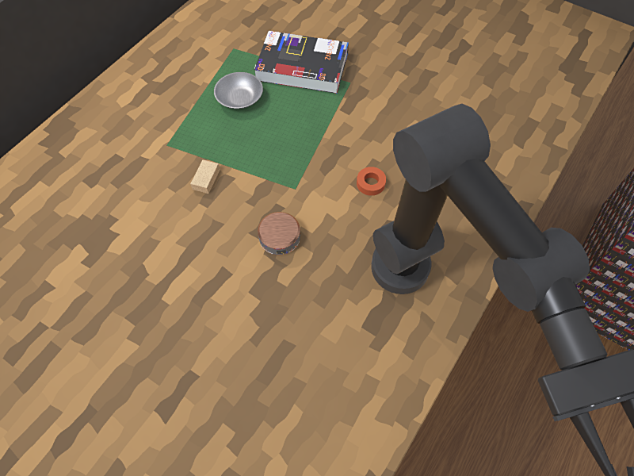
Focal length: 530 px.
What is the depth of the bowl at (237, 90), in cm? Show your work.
True size ≈ 11.3 cm
Opposite edges: (214, 90), (261, 90)
Size in pixels = 261 - 214 = 47 px
Distance = focal length * true size / size in pixels = 530 * 11.3 / 47 = 127.4 cm
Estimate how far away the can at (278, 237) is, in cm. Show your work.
True size ≈ 8.8 cm
Opposite edges: (278, 212), (278, 254)
Size in pixels = 254 - 212 = 42 px
Distance = focal length * true size / size in pixels = 530 * 8.8 / 42 = 111.0 cm
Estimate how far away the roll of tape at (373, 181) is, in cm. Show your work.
True size ≈ 6.1 cm
Opposite edges: (357, 181), (385, 181)
Size in pixels = 385 - 357 = 28 px
Distance = focal length * true size / size in pixels = 530 * 6.1 / 28 = 115.5 cm
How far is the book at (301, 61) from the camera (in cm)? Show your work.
True size ≈ 21.0 cm
Opposite edges: (259, 54), (343, 68)
Size in pixels = sqrt((343 - 259)^2 + (68 - 54)^2) = 85 px
Distance = focal length * true size / size in pixels = 530 * 21.0 / 85 = 130.9 cm
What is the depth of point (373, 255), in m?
1.034
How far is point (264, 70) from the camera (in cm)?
127.2
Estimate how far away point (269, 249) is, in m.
1.055
